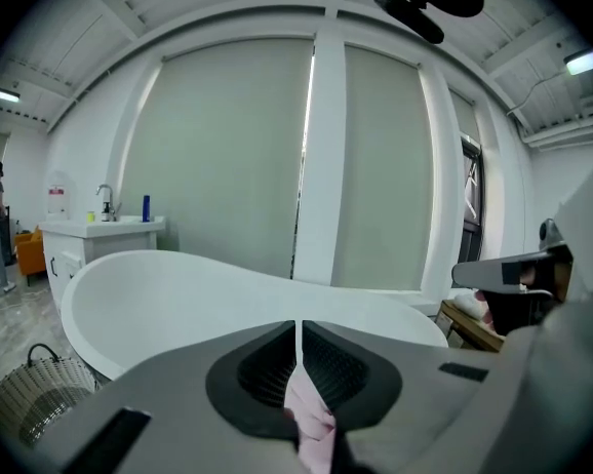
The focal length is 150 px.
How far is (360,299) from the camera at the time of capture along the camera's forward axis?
79.5cm

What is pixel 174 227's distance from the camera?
91.8 cm

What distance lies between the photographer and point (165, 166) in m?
0.889

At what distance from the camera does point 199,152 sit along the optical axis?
34.97 inches

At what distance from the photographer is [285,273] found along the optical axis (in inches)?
37.39

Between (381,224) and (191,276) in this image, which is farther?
(381,224)

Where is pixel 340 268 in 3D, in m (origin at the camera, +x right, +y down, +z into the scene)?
(0.284, 0.203, 0.976)

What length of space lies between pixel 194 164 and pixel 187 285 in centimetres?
77.9

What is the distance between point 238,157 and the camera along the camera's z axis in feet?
2.942

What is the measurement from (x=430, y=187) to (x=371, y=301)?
38.00 inches

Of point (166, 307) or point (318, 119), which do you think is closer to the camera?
point (166, 307)

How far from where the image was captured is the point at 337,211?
2.643ft

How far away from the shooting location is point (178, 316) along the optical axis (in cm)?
56.5

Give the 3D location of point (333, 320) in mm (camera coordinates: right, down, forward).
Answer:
(202, 450, 758)

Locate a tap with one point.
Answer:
[109,194]

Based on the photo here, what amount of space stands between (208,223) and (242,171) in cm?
38.7

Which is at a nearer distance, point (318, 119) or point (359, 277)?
point (318, 119)

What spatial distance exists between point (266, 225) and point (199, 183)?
1.748ft
